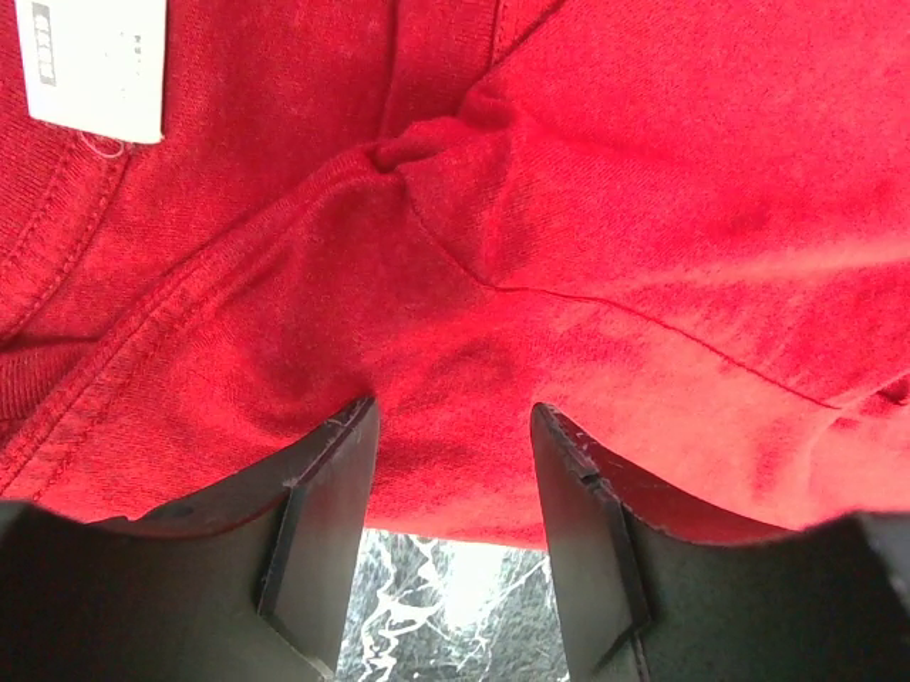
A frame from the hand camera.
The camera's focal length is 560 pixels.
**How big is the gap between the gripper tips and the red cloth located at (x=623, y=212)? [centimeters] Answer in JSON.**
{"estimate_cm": 6.8}

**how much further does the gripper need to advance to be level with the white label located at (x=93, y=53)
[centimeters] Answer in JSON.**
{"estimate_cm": 2.1}

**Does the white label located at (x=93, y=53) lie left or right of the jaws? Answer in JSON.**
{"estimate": "left"}

